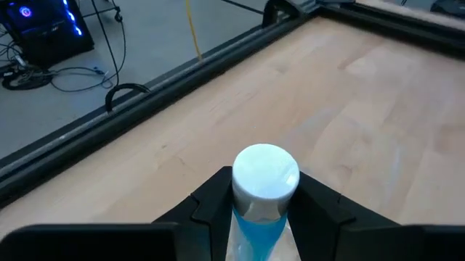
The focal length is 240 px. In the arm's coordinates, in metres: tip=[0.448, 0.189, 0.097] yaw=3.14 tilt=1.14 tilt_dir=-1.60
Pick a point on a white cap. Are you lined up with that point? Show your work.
White cap: pixel (265, 167)
Where the gripper would land, going straight down: (256, 173)
Gap right in the image ~ 0.001 m
Gap up in the image ~ -0.012 m (measured in the arm's xy plane; from this camera angle, the point appears above the landing spot)
Image right, in the arm's axes = (cos(yaw), sin(yaw)) = (cos(3.14), sin(3.14)) = (-1.000, 0.002)
Image up, in the arm's axes = (-sin(yaw), cos(yaw)) = (-0.002, -1.000)
Move = gap right * image right + gap up * image up = 0.001 * (-1.000, 0.002) + (-0.012) * (-0.002, -1.000) = (-0.001, 0.012) m
Target = tip + move = (0.448, 0.189) + (-0.001, 0.012) = (0.447, 0.201) m
Length of the move = sqrt((-0.001)**2 + 0.012**2) = 0.012 m
Lined up (within 0.02 m)? 0.012 < 0.02, so yes
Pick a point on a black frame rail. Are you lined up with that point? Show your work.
Black frame rail: pixel (34, 169)
Where the gripper would land, going straight down: (256, 173)
Gap right in the image ~ -0.181 m
Gap up in the image ~ 0.059 m
Image right, in the arm's axes = (cos(yaw), sin(yaw)) = (cos(3.14), sin(3.14)) = (-1.000, 0.002)
Image up, in the arm's axes = (-sin(yaw), cos(yaw)) = (-0.002, -1.000)
Move = gap right * image right + gap up * image up = -0.181 * (-1.000, 0.002) + 0.059 * (-0.002, -1.000) = (0.181, -0.059) m
Target = tip + move = (0.448, 0.189) + (0.181, -0.059) = (0.629, 0.130) m
Length of the move = sqrt(0.181**2 + (-0.059)**2) = 0.190 m
Lined up (within 0.02 m)? 0.190 >= 0.02, so no
